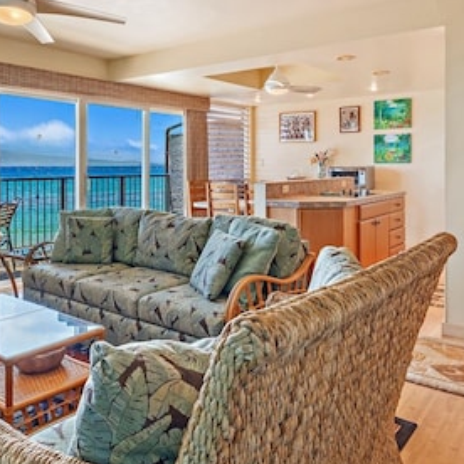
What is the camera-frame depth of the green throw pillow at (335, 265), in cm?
142.4
